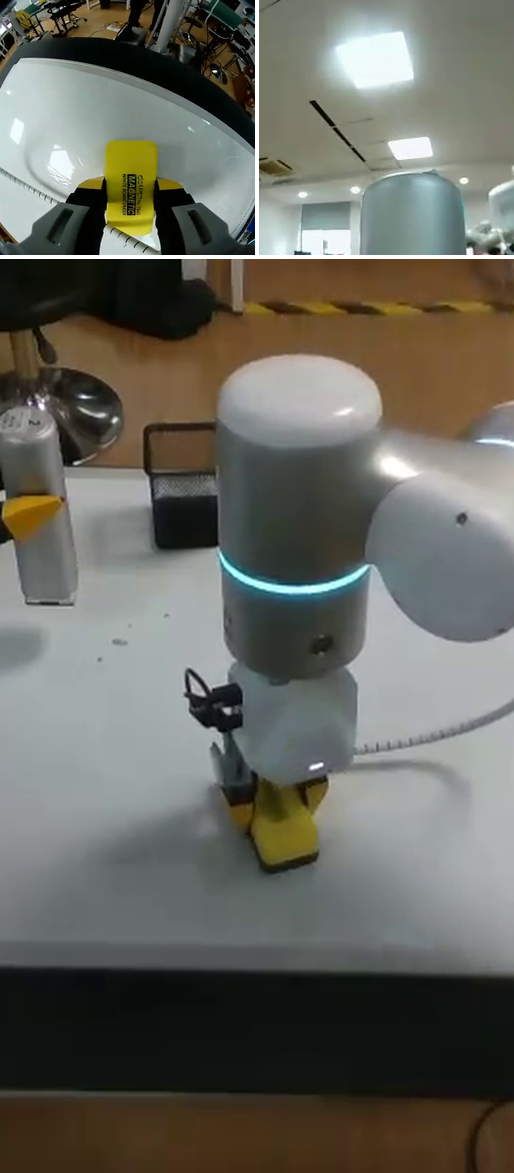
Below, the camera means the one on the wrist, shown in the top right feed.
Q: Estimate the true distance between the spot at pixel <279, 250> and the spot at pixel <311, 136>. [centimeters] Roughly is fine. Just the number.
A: 392
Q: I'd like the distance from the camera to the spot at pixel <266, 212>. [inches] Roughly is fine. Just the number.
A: 202
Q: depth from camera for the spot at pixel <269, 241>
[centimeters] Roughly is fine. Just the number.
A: 489
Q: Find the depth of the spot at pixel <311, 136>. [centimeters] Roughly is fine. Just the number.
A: 330
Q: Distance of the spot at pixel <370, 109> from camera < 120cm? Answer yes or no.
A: No
